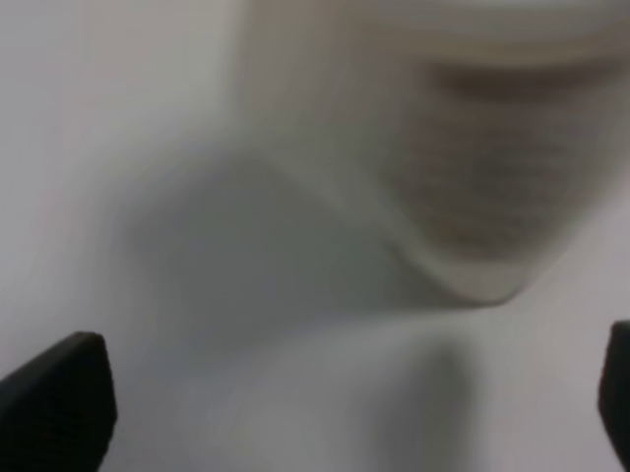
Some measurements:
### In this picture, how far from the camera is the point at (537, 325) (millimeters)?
The camera sees the point at (537, 325) at a depth of 122 millimeters.

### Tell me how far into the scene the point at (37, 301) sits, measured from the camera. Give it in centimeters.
Looking through the camera, the point at (37, 301) is about 15.4 centimeters away.

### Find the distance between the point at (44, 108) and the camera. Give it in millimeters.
The point at (44, 108) has a depth from the camera of 169 millimeters.

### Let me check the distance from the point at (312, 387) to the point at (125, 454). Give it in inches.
The distance from the point at (312, 387) to the point at (125, 454) is 1.8 inches.

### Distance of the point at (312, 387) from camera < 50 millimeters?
no

